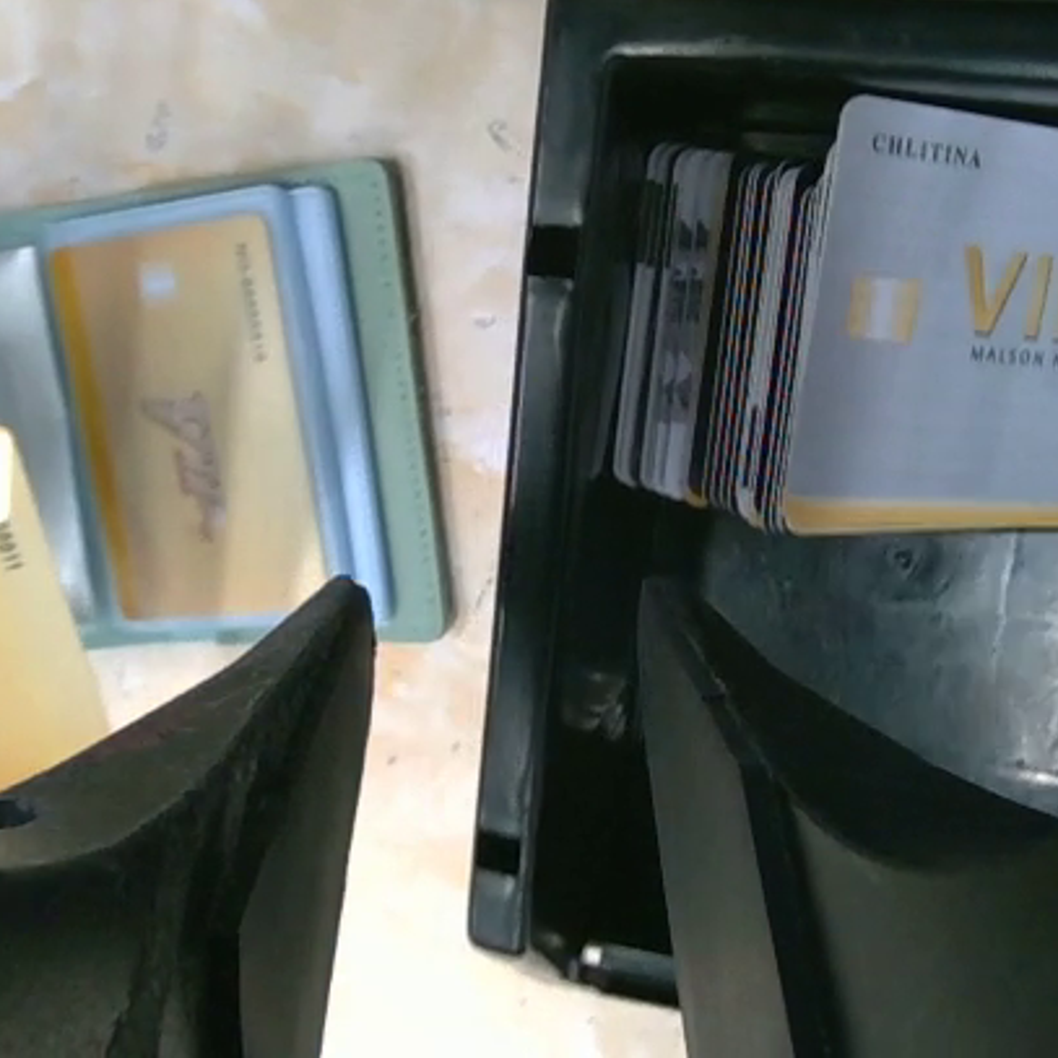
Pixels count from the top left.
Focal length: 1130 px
The distance from the camera to the gold card near column 167, row 292 comes out to 24 centimeters.
The actual length of the gold card near column 167, row 292 is close to 8 centimeters.
